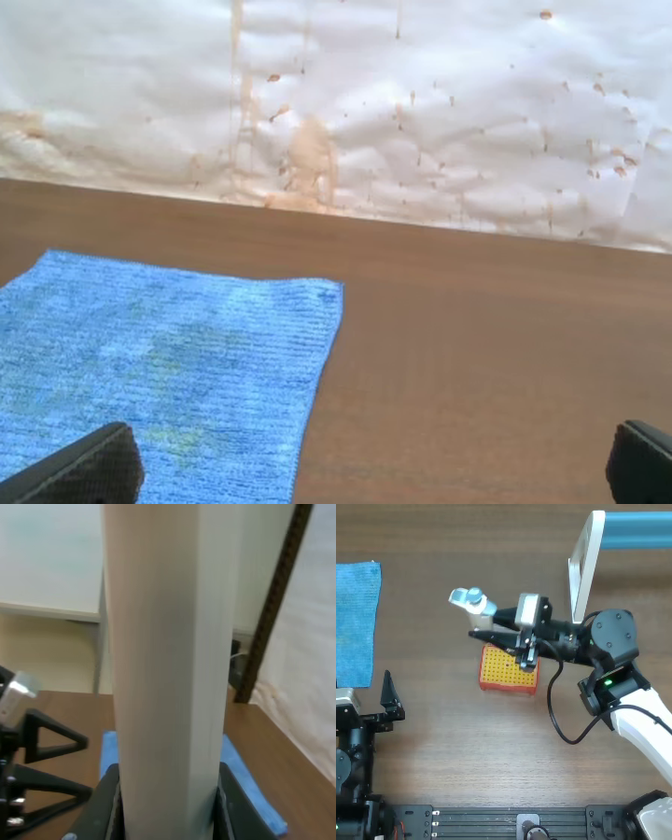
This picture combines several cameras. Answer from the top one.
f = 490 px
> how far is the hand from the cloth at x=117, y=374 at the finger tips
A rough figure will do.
0.30 metres
